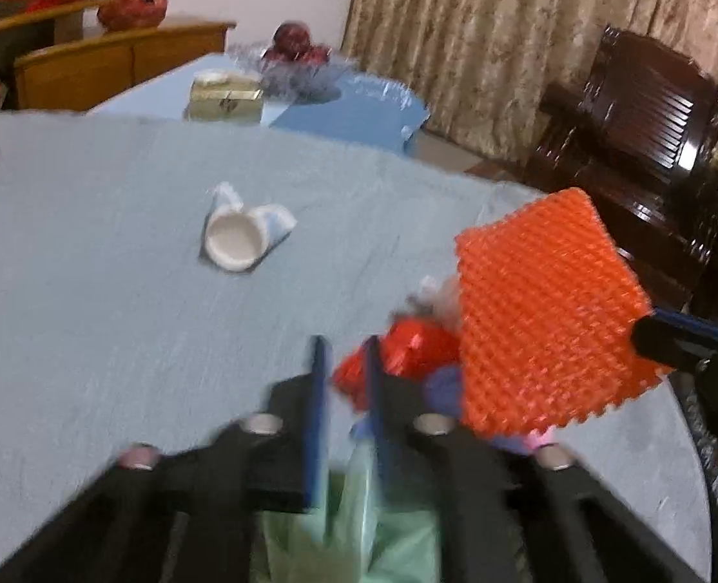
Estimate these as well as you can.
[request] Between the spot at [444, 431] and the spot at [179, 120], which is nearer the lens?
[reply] spot at [444, 431]
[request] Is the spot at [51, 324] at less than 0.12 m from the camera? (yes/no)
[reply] no
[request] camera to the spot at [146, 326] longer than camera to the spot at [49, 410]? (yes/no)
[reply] yes
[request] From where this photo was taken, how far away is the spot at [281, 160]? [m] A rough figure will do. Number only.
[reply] 0.48
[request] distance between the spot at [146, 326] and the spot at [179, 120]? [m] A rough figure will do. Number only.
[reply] 0.41
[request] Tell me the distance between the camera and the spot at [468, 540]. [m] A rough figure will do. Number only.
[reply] 0.05
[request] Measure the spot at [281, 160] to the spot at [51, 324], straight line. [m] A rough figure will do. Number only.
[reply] 0.34
